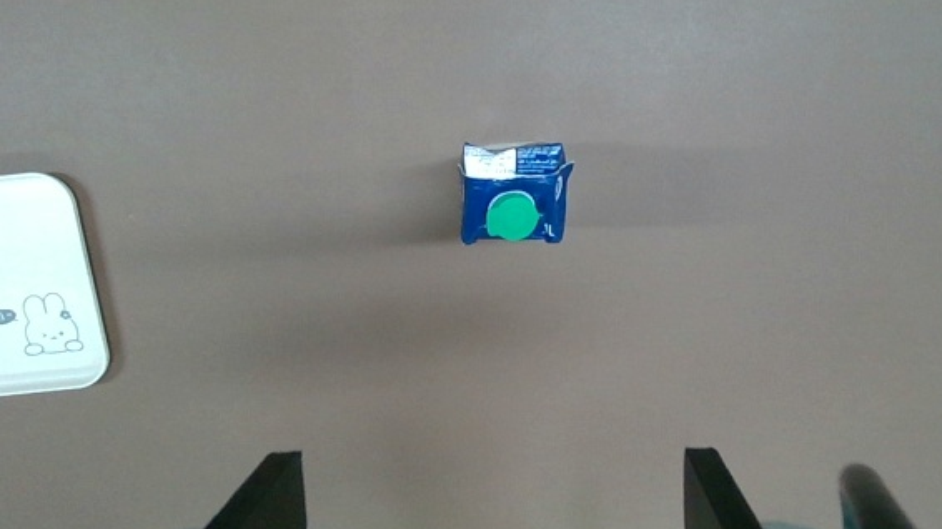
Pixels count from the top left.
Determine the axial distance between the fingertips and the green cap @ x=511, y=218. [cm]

26.5

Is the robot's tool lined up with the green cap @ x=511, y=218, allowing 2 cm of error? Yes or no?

no

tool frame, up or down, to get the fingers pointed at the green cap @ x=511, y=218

up

